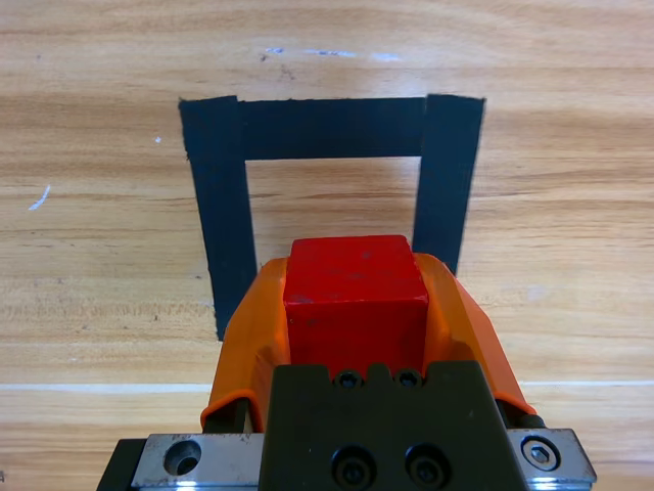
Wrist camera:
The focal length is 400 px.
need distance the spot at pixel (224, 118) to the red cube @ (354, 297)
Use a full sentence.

The actual distance between the spot at pixel (224, 118) and the red cube @ (354, 297) is close to 76 mm.

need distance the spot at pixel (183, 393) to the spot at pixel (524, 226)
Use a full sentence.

The actual distance between the spot at pixel (183, 393) and the spot at pixel (524, 226) is close to 172 mm.

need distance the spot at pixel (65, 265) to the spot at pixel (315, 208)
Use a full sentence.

The actual distance between the spot at pixel (65, 265) and the spot at pixel (315, 208) is close to 106 mm.

